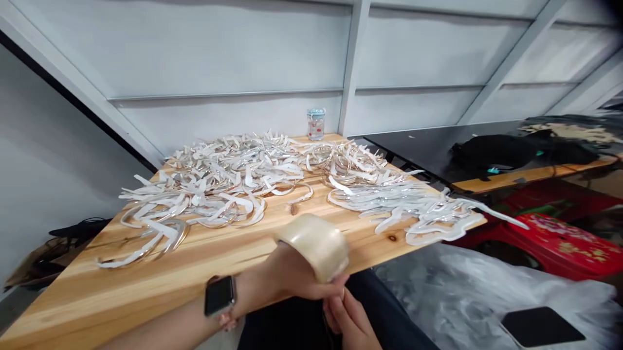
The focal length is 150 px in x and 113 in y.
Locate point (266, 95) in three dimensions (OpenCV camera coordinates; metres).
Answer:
(-0.199, -0.459, 0.660)

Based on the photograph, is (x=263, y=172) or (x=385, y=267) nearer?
(x=263, y=172)

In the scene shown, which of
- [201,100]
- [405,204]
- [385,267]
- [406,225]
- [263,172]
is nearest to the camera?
[406,225]

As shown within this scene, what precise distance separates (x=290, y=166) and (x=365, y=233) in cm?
34.9

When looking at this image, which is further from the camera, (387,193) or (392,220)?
(387,193)

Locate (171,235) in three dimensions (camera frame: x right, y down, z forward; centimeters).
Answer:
(-28.3, 16.2, 30.8)

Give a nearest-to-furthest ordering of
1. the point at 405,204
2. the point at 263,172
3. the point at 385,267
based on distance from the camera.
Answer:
the point at 405,204
the point at 263,172
the point at 385,267

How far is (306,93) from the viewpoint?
68.5cm

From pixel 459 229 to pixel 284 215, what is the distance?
363 millimetres

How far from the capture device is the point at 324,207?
369mm

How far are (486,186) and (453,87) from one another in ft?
2.658

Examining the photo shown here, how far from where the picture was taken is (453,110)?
961mm

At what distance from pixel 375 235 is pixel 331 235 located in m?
0.144

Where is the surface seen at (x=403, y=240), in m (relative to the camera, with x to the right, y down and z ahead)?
(0.172, 0.164, 0.292)

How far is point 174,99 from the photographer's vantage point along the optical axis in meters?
0.593

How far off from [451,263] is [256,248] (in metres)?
0.766

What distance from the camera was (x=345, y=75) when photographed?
0.661m

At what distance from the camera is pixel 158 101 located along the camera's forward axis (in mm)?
582

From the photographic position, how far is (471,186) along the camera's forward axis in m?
0.458

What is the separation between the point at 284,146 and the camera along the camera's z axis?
0.657 m

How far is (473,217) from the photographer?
336 mm

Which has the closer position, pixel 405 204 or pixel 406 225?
pixel 406 225

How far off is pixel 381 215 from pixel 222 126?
75.6cm
